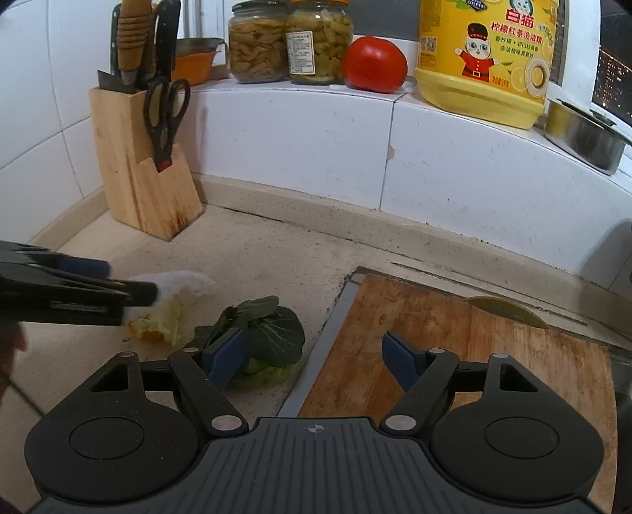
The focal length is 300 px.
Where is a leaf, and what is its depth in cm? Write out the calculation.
Pixel: (275, 336)
Opposite edges: (263, 317), (289, 365)
Span in the image = sqrt((289 - 263)^2 + (365 - 317)^2) = 55 px
True span ≈ 3.8 cm
Depth = focal length * true span / span in the image = 300 * 3.8 / 55 = 20.7 cm
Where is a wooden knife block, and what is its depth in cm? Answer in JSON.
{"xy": [161, 204], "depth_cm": 32.1}
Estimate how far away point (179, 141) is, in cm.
37.5
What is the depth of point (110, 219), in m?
0.389
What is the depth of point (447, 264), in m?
0.306
